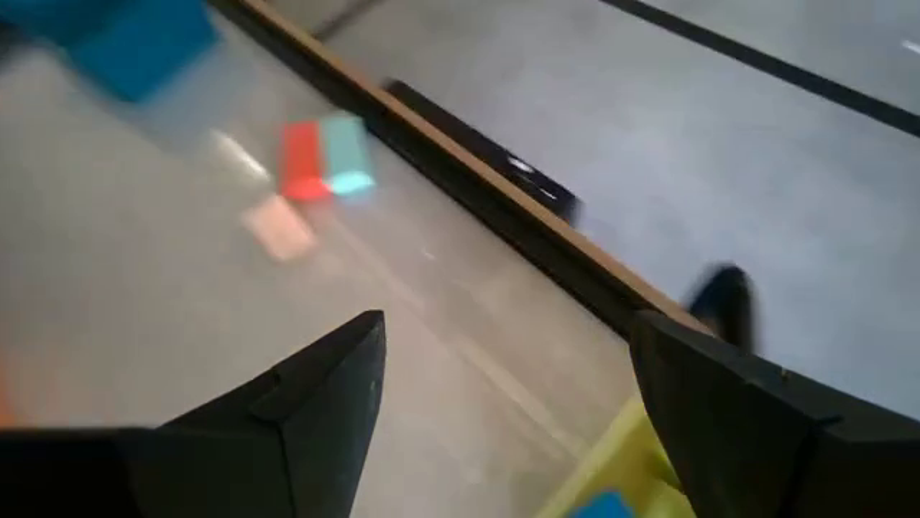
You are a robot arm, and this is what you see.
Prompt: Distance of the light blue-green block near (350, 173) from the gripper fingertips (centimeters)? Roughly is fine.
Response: 25cm.

